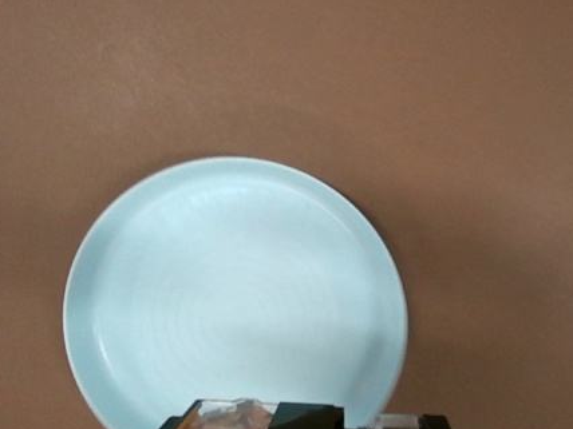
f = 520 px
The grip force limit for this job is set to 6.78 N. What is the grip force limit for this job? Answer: 6.78 N
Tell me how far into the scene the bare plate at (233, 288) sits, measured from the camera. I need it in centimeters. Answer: It's about 29.2 centimetres away.
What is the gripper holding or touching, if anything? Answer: It's hard to tell whether it is holding anything, as only some black and clear, shiny parts show at the bottom edge.
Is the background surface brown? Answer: Yes, the background surface is brown.
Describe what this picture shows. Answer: A round, pale blue plate sits on a plain brown surface, with black and clear parts poking in at the bottom edge.
